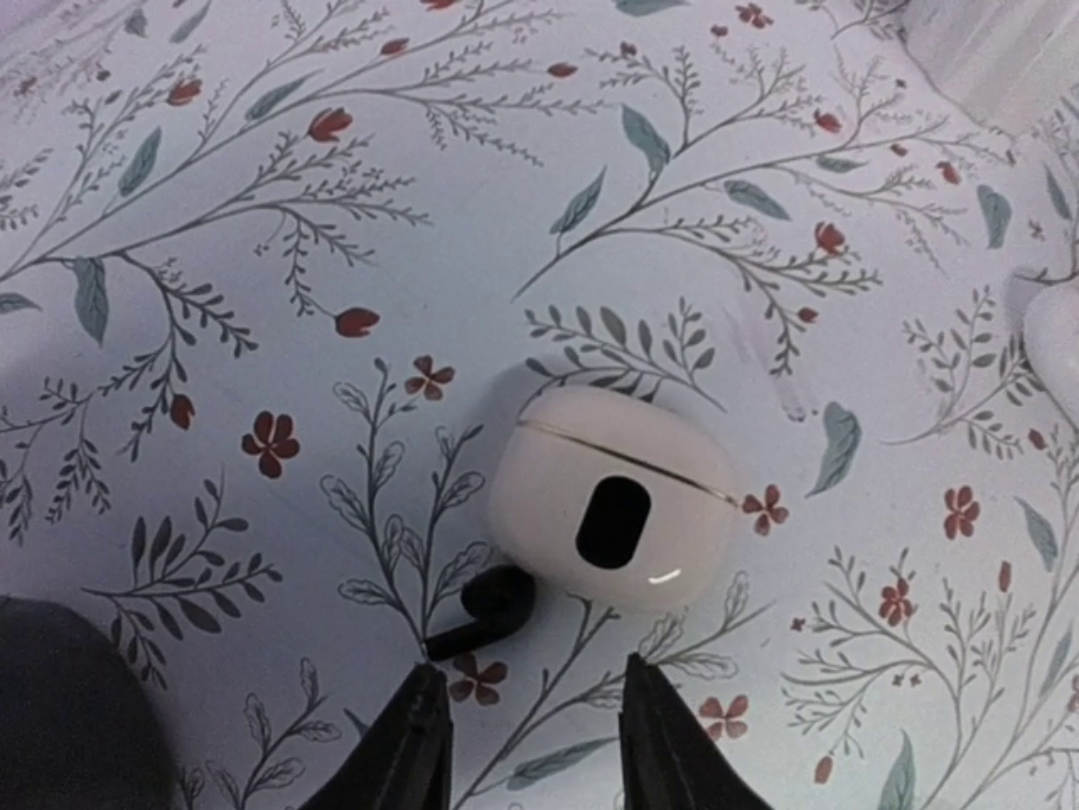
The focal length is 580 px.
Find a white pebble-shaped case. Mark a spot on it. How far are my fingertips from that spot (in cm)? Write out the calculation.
Where the fingertips would meet: at (536, 688), depth ≈ 9.4 cm
White pebble-shaped case: at (616, 515), depth ≈ 11.4 cm
Forward = object depth - fingertip depth = 11.4 - 9.4 = 2.0 cm
Right of the fingertips ≈ 1.6 cm
Down from the fingertips ≈ -2.8 cm
Total distance = sqrt(forward^2 + right^2 + down^2) = sqrt(2.0^2 + 1.6^2 + (-2.8)^2) = 3.8 cm
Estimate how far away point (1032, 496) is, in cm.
13.8
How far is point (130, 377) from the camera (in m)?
0.144
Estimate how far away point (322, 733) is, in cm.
12.0
